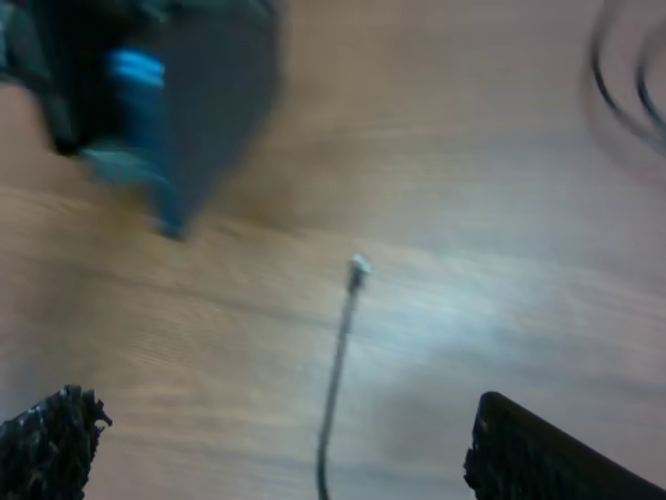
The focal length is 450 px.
<question>Which one is closer to the lens, the phone seen at (201,96) or pixel (480,356), in this image?</question>
<answer>the phone seen at (201,96)</answer>
<question>Distance from the phone seen at (201,96) to pixel (480,356)?</question>
<answer>0.293 m</answer>
<question>what is distance of pixel (157,103) to the camera</question>
<answer>0.137 m</answer>
<question>From pixel (157,103), how far is pixel (20,218)?</question>
<answer>0.456 m</answer>
<question>Where along the depth axis is pixel (20,218), counting from the camera?</question>
<answer>0.479 m</answer>
<question>Of the two, pixel (13,324) and pixel (143,124), which is closest to the camera?</question>
<answer>pixel (143,124)</answer>
